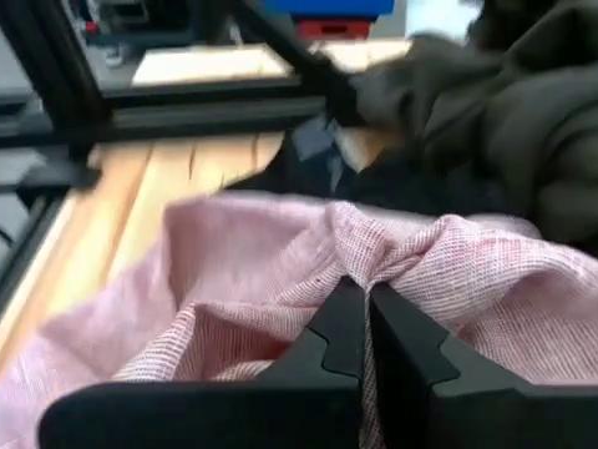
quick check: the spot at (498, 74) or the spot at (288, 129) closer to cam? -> Closer: the spot at (498, 74)
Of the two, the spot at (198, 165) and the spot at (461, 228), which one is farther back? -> The spot at (198, 165) is further away.
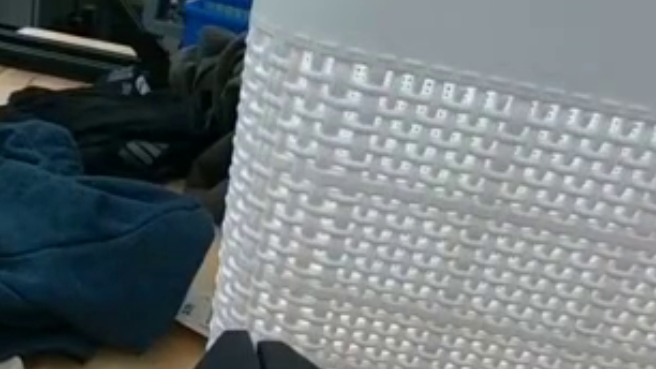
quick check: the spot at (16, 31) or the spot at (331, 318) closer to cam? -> Closer: the spot at (331, 318)
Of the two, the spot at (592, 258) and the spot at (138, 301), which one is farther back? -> The spot at (138, 301) is further away.
